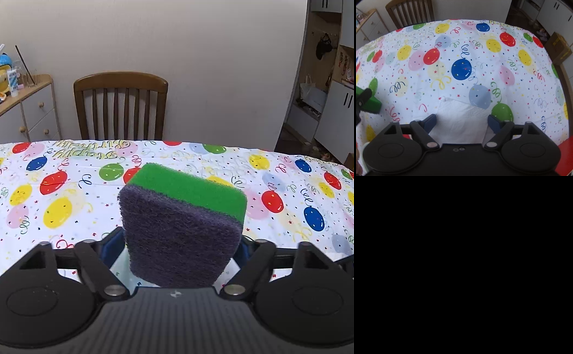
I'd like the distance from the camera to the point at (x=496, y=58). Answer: Depth: 7.5 inches.
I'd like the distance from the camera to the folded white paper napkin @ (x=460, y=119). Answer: Depth: 6.1 inches.
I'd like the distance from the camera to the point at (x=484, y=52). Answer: Depth: 7.7 inches.
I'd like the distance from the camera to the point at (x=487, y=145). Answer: Depth: 2.4 inches.
